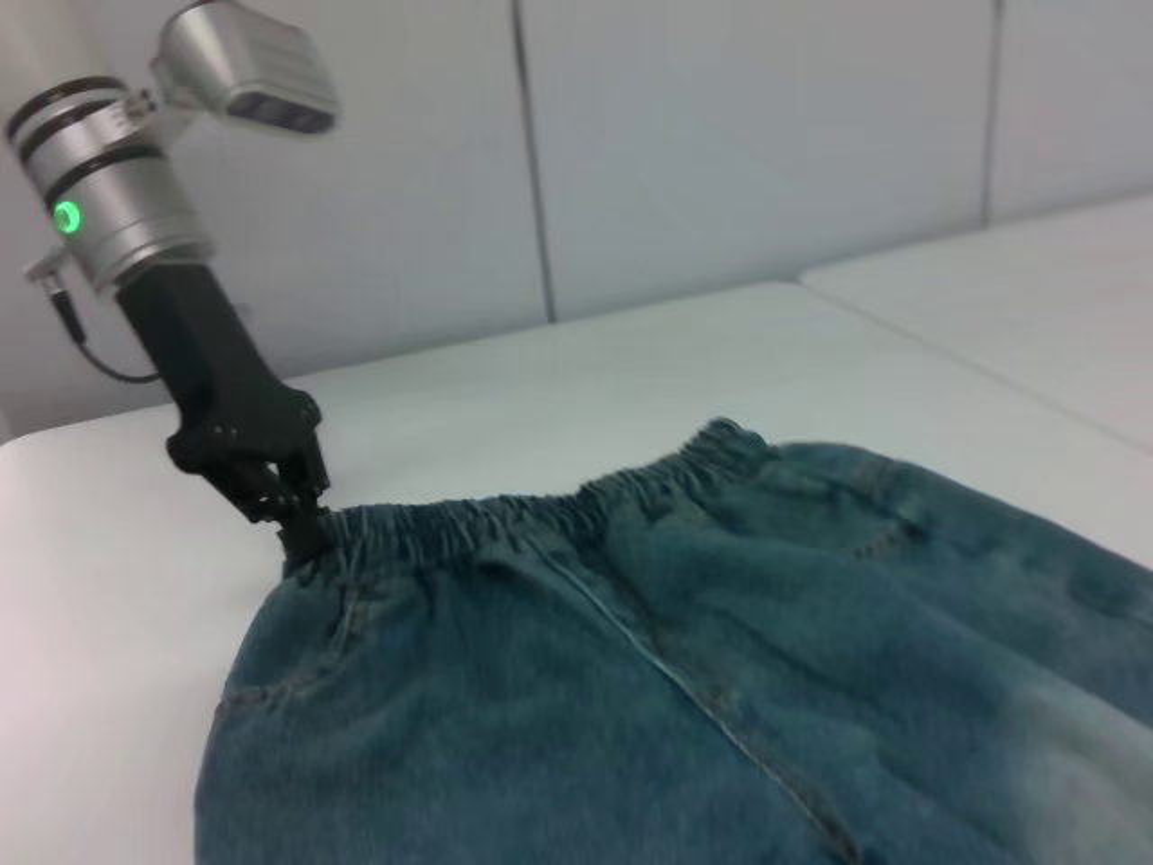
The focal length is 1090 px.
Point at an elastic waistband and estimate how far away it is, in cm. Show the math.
Location: (379, 539)
Edges: (287, 570), (773, 453)
Size in the image = √((773 - 287)² + (570 - 453)²) = 500 px
Actual size ≈ 24.3 cm
Distance = focal length · actual size / size in the image = 1090 · 24.3 / 500 = 53.0 cm
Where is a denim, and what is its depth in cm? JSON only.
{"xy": [746, 649], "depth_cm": 42.7}
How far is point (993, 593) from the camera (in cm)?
44.1
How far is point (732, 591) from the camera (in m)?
0.455
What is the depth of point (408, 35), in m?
0.748
